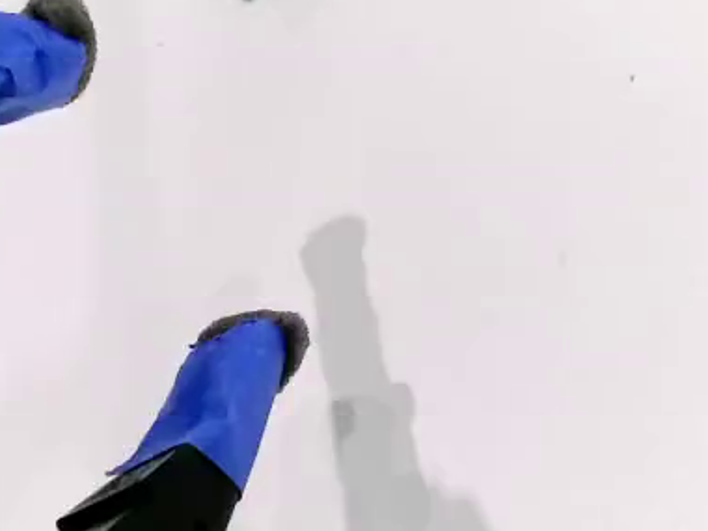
Query: Give me the depth of the spot at pixel [550, 13]. Answer in mm.
Result: Roughly 135 mm.
Query: How far would I have to move to get from the spot at pixel [550, 13] to the spot at pixel [625, 90] in a straight line, in mm?
Result: Roughly 19 mm.
Query: What distance is there between the spot at pixel [561, 420] and the spot at pixel [502, 343], in mm?
Result: Roughly 15 mm.
Query: Could you estimate how far the spot at pixel [466, 340] is from the camera, in mm?
Result: Roughly 141 mm.
Query: Depth-wise, which is further back, the spot at pixel [625, 90] or the spot at pixel [403, 470]?
Result: The spot at pixel [403, 470].
Query: What's the range from the camera to the spot at pixel [502, 343], in mm?
Result: Roughly 137 mm.
